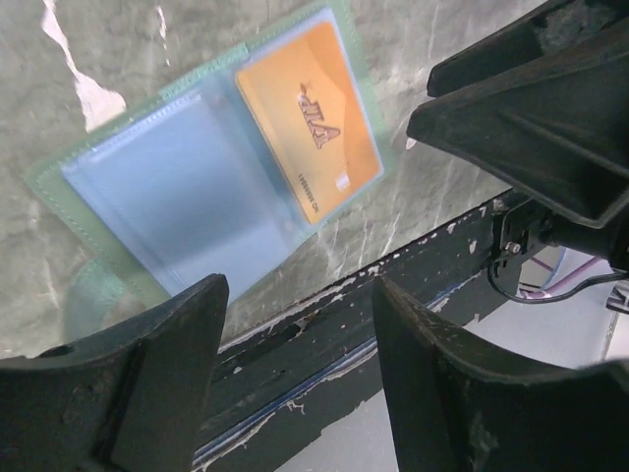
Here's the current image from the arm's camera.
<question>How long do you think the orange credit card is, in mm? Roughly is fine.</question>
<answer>About 86 mm</answer>
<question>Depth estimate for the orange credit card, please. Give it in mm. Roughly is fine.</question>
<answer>About 180 mm</answer>
